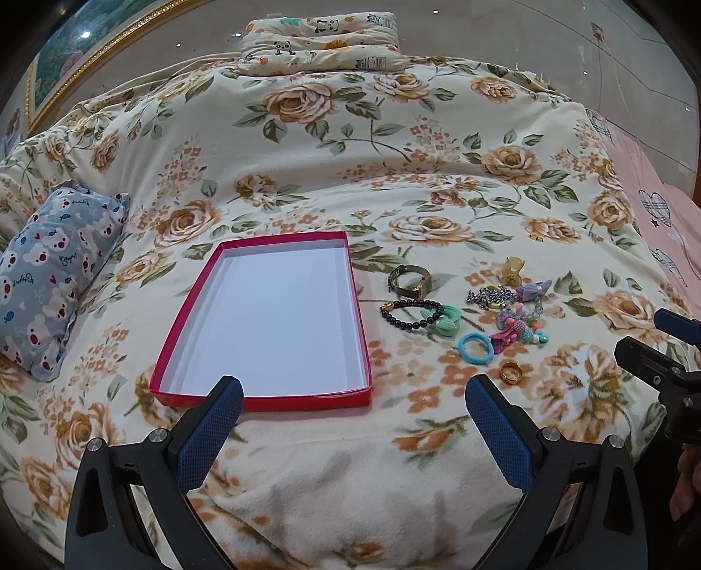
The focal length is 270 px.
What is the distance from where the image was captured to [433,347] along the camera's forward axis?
257mm

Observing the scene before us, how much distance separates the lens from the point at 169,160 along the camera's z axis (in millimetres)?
494

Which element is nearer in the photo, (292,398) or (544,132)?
(292,398)

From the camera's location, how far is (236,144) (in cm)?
51.8

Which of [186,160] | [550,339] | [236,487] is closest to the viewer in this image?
[236,487]

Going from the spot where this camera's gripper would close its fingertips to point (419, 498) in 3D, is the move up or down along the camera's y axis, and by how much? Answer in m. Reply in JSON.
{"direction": "down", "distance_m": 0.100}

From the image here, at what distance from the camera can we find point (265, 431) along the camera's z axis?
0.20 meters

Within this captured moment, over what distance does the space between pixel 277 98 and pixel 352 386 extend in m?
0.64

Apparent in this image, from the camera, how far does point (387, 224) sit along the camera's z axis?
0.47 m

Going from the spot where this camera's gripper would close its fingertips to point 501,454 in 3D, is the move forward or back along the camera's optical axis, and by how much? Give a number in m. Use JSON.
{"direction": "back", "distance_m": 0.059}

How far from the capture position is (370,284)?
357mm

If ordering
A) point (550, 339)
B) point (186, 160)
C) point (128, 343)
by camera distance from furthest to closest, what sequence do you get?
point (186, 160)
point (128, 343)
point (550, 339)

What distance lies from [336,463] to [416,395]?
91 millimetres

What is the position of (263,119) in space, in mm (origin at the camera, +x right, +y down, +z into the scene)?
(-218, -428, 508)

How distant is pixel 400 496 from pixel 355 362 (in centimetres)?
13.6

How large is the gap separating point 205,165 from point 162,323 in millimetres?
414

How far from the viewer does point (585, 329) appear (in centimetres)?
23.9

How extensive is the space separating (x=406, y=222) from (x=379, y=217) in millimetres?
54

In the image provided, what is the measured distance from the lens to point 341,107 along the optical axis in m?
0.53

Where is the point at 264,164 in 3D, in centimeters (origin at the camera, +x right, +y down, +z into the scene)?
(-21.2, -31.9, 55.0)

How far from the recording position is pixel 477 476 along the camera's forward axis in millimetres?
146

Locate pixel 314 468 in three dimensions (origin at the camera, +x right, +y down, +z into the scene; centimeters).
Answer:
(-2.8, 11.7, 16.0)

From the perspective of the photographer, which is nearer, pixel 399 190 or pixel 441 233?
pixel 441 233

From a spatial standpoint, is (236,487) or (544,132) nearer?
(236,487)

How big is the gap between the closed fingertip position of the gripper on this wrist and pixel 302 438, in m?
0.11

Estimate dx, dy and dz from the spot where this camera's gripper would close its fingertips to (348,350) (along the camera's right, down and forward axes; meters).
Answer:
(-0.006, 0.016, 0.141)

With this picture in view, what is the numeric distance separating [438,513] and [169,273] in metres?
0.55
